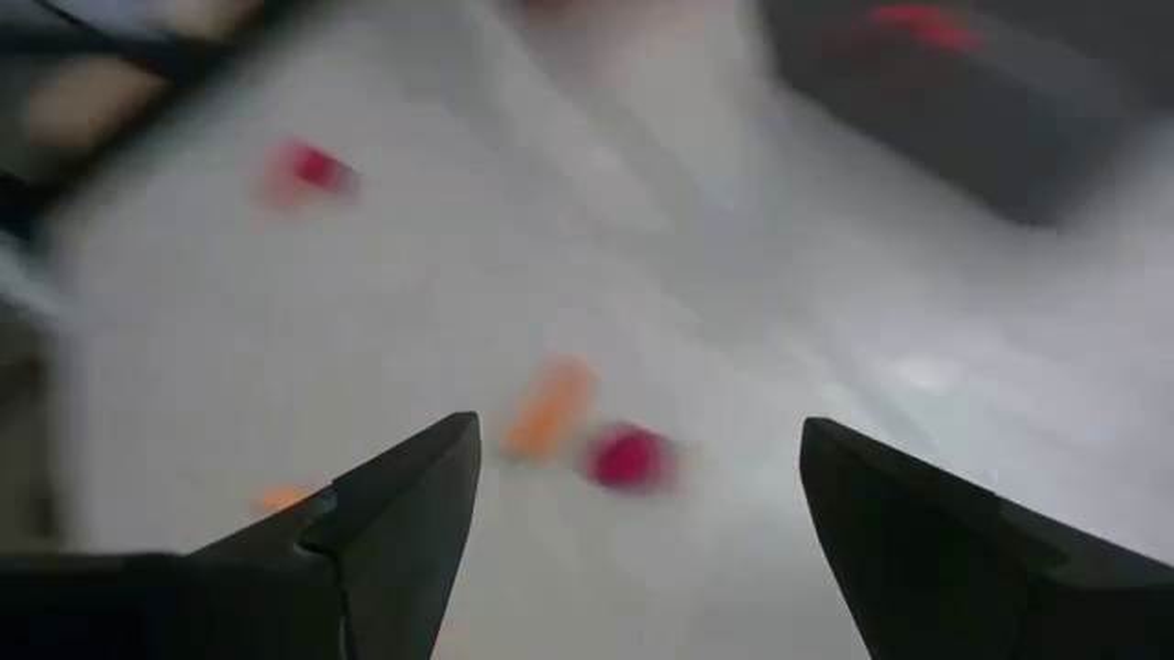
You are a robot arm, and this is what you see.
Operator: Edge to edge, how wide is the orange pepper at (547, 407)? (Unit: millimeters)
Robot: 30 mm
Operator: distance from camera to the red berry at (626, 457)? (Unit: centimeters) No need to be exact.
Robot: 26 cm
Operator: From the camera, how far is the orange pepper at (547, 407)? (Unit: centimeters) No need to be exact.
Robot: 30 cm
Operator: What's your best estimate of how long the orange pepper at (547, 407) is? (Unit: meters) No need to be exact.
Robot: 0.06 m
